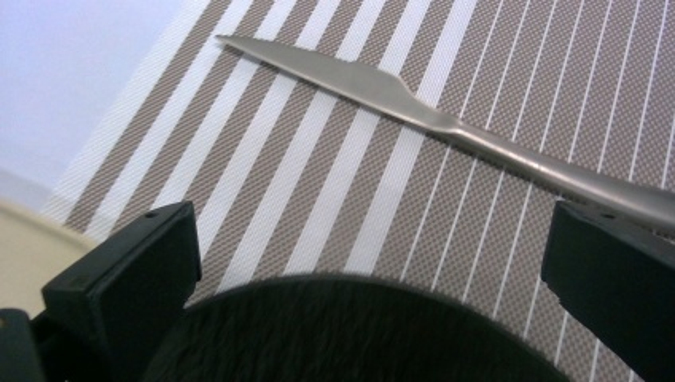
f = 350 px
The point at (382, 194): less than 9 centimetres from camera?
nope
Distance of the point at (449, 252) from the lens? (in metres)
roughly 0.144 metres
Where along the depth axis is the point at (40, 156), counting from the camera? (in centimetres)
roughly 16.5 centimetres
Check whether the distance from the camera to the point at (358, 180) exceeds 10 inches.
nope
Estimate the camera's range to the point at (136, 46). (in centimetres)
roughly 18.2 centimetres
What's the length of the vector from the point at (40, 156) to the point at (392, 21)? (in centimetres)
roughly 18.7 centimetres
